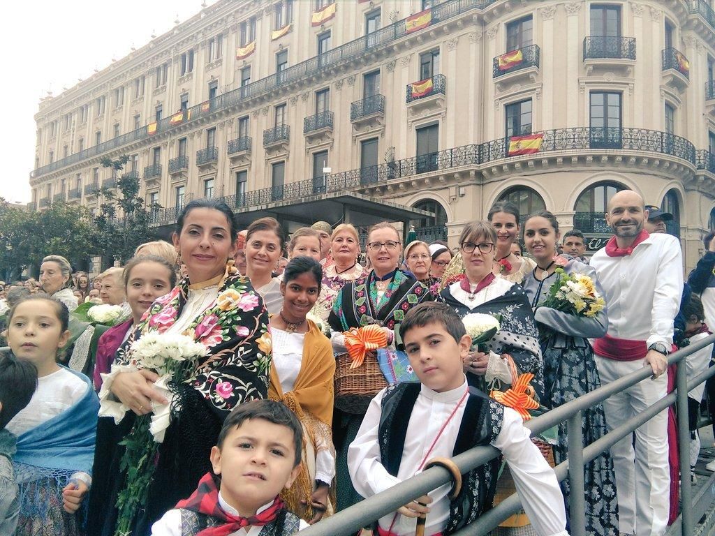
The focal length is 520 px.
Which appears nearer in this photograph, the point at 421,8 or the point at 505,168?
the point at 505,168

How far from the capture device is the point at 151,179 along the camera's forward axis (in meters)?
37.5

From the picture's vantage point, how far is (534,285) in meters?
3.91

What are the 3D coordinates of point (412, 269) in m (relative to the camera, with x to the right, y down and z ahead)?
(0.54, 0.02, 5.05)

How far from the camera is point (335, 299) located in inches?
152

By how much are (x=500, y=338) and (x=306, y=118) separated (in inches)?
1064

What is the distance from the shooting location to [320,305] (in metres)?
3.99

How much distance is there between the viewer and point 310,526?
121cm

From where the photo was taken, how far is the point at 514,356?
10.0ft

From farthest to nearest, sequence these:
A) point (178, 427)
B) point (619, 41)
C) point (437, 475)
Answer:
point (619, 41), point (178, 427), point (437, 475)

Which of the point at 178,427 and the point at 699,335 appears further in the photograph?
the point at 699,335

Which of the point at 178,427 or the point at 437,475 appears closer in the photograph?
the point at 437,475

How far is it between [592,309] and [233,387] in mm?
2397

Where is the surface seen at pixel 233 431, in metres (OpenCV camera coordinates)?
(-0.43, 0.57, 1.81)

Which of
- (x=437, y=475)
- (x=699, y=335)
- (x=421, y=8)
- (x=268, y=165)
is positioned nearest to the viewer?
(x=437, y=475)

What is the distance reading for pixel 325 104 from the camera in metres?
28.4

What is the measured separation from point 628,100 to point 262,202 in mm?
18895

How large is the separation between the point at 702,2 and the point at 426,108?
12.7m

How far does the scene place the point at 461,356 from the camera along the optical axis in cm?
230

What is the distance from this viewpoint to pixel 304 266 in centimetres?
296

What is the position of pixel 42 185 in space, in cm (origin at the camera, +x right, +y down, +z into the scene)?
(-2989, -786, 4909)

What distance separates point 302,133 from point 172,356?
2796cm

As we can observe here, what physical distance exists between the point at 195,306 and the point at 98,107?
4868 centimetres
